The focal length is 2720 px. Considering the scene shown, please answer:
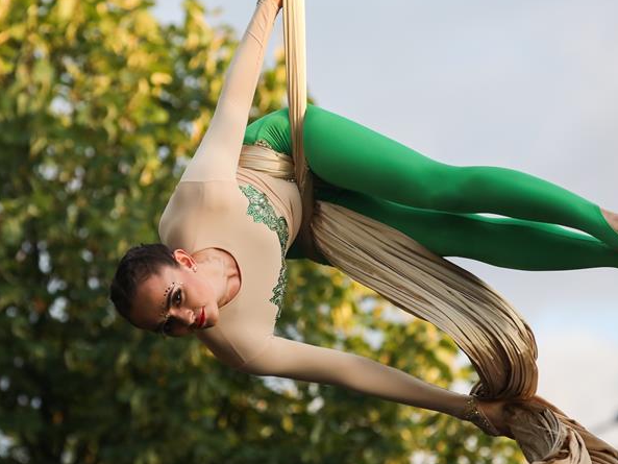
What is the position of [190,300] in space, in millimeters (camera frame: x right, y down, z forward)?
(-254, 147, 5812)

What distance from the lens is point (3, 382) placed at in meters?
13.7

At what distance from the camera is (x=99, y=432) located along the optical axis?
13.1 meters

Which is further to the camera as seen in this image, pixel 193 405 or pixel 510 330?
pixel 193 405

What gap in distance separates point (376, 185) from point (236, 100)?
1.25ft

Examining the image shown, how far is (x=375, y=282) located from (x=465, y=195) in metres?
0.59

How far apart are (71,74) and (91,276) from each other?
108 centimetres

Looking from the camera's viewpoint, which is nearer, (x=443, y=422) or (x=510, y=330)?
(x=510, y=330)

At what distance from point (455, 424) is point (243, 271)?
23.7 feet

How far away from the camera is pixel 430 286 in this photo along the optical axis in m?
6.58

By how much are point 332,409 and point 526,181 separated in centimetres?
708

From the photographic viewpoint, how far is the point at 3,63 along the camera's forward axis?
1367cm

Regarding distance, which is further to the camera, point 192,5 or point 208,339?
point 192,5

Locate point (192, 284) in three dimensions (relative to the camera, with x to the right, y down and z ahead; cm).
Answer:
(-25, 11, 583)

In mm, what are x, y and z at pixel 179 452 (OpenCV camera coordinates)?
(-607, 1034, 12775)

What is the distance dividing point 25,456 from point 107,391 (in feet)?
2.24

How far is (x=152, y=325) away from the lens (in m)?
5.83

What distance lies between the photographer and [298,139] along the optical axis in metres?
6.50

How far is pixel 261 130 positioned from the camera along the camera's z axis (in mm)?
6659

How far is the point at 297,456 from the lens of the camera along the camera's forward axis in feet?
41.6

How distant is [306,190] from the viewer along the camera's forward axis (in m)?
6.62
